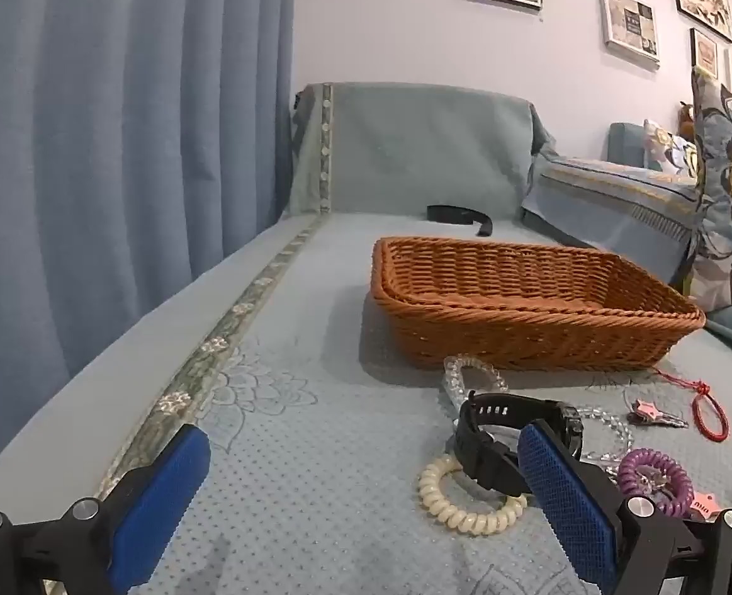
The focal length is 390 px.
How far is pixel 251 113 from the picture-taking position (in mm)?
820

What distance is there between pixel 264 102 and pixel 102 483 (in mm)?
1118

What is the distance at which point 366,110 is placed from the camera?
1.141 metres

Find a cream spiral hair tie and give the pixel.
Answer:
(466, 507)

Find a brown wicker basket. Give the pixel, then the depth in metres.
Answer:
[529,318], 0.230 metres

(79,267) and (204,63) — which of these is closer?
(79,267)

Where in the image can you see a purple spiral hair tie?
[652, 479]

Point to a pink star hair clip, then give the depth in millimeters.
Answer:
[652, 413], 203 millimeters

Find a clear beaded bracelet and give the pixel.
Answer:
[469, 375]

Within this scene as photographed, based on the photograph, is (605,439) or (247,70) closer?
(605,439)

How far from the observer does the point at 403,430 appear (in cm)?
22.0

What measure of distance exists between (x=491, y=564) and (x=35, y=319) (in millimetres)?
453

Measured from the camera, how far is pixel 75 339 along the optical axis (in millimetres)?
379

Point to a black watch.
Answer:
[498,438]

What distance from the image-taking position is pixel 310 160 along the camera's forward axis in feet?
3.804

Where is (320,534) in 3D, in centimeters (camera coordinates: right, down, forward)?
(-2.1, 10.6, 15.0)

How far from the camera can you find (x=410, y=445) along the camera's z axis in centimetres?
20.8

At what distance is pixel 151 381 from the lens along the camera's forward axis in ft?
0.877

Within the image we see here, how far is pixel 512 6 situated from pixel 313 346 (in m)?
1.528

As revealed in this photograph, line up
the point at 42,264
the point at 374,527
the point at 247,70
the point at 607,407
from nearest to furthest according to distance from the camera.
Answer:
the point at 374,527, the point at 607,407, the point at 42,264, the point at 247,70

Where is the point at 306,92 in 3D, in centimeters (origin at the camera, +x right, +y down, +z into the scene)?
(-20.0, -69.8, 117.2)

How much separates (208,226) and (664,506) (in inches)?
31.57

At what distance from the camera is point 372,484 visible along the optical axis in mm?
181
